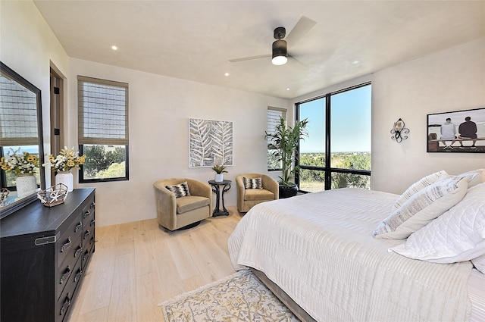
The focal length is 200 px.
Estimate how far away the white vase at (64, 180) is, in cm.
209.4
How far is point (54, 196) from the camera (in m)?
1.657
